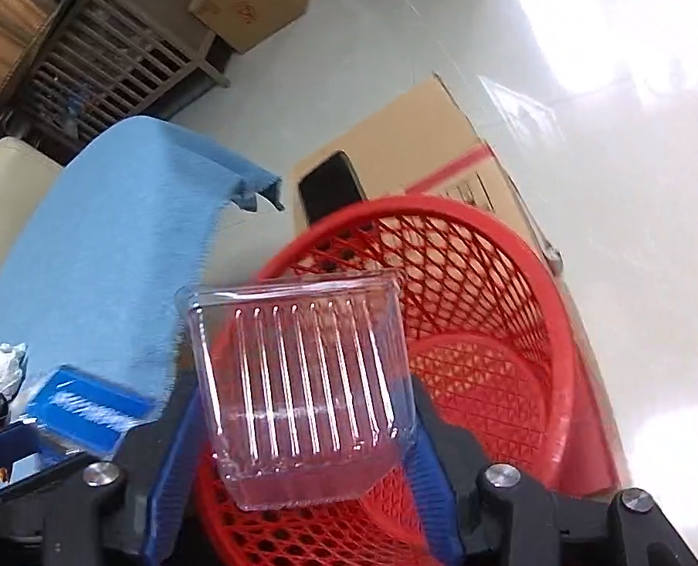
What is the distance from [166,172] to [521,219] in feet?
1.047

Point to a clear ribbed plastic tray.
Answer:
[301,371]

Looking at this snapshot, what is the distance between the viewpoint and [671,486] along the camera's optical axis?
1.675 feet

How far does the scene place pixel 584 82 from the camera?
879 mm

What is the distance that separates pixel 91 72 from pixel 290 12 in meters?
1.059

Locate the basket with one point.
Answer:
(487,301)

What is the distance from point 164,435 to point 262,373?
0.025 metres

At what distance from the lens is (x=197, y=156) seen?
18.11 inches

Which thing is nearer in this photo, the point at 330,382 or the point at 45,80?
the point at 330,382

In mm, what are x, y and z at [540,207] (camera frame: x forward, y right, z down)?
(851, 370, -138)

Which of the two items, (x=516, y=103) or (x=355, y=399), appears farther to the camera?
(x=516, y=103)

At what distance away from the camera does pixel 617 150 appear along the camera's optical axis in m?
0.780

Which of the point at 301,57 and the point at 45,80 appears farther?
the point at 45,80

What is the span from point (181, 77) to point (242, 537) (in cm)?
223.4

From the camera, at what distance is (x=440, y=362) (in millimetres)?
329

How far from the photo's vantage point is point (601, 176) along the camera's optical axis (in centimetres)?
78.8

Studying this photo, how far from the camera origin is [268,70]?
1.856 m

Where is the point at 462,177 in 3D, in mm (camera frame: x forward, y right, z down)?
(429, 108, -97)

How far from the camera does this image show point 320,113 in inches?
56.89
